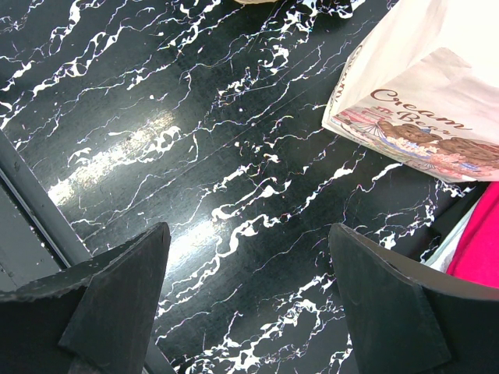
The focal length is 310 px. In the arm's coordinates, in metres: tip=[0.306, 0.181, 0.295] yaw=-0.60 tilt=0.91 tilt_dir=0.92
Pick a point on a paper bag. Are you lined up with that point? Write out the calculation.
Paper bag: at (415, 97)
Spot straight below the gripper: (239, 212)
Offset right in the image ~ 0.138 m
Offset up in the image ~ 0.096 m
Image right, in the arm's axes = (cos(yaw), sin(yaw)) = (cos(-0.60), sin(-0.60)) = (0.825, -0.565)
Image up, in the arm's axes = (-sin(yaw), cos(yaw)) = (0.565, 0.825)
Move = offset right * image right + offset up * image up = 0.138 * (0.825, -0.565) + 0.096 * (0.565, 0.825) = (0.168, 0.001) m
Target = tip + move = (0.306, 0.181) + (0.168, 0.001) = (0.474, 0.182) m
Distance to move = sqrt(0.168**2 + 0.001**2) = 0.168 m
Lined up (within 0.02 m)? 0.168 >= 0.02, so no
